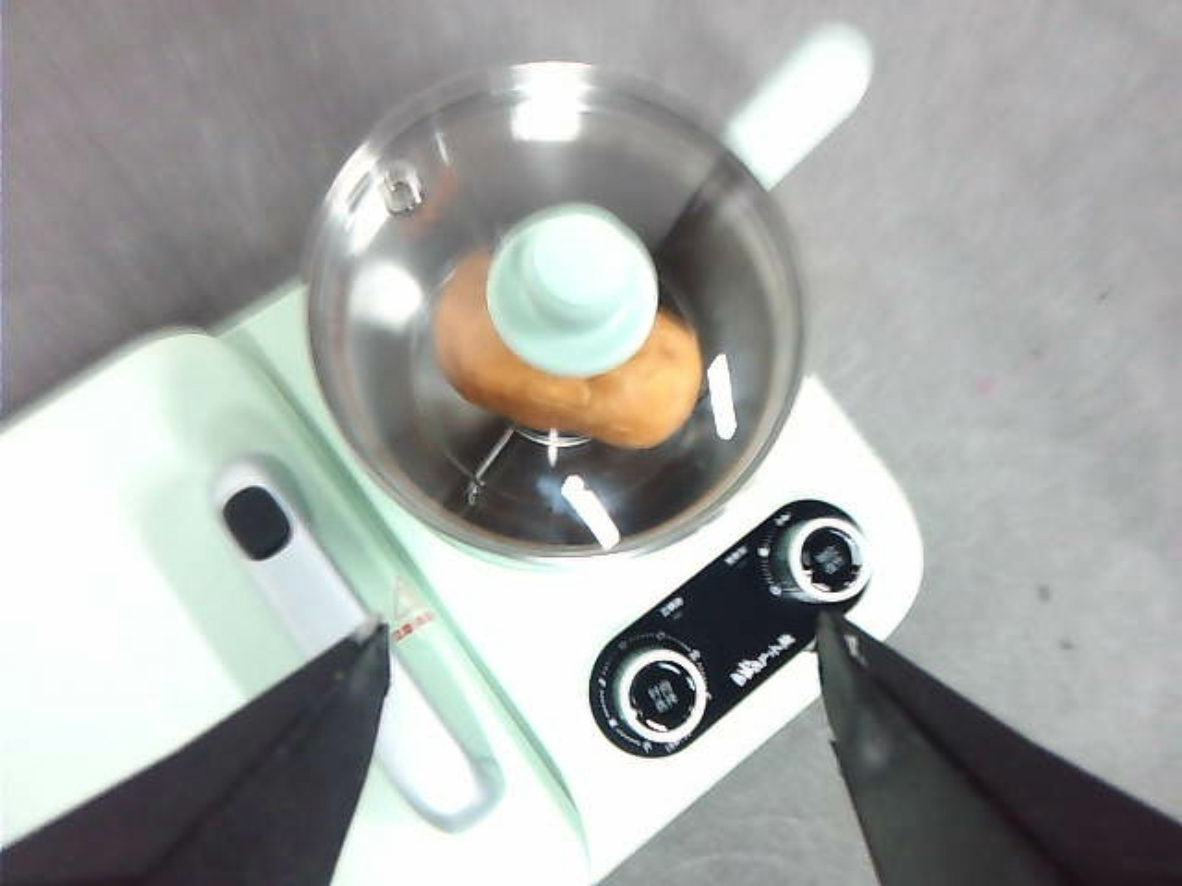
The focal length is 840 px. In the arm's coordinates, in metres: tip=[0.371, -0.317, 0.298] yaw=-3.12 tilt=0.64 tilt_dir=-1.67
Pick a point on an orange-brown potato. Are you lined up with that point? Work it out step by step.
Orange-brown potato: pixel (628, 386)
Going straight down, the gripper lands at: (562, 666)
Gap right in the picture ≈ 0.018 m
Gap up in the picture ≈ 0.086 m
Picture right, in the arm's axes = (cos(yaw), sin(yaw)) = (cos(-3.12), sin(-3.12)) = (-1.000, -0.022)
Picture up, in the arm's axes = (-sin(yaw), cos(yaw)) = (0.022, -1.000)
Move = gap right × picture right + gap up × picture up = 0.018 × (-1.000, -0.022) + 0.086 × (0.022, -1.000) = (-0.016, -0.086) m
Target = tip + move = (0.371, -0.317) + (-0.016, -0.086) = (0.355, -0.403) m
Length of the move = √((-0.016)² + (-0.086)²) = 0.087 m
Lined up (within 0.02 m)? 0.087 ≥ 0.02, so no
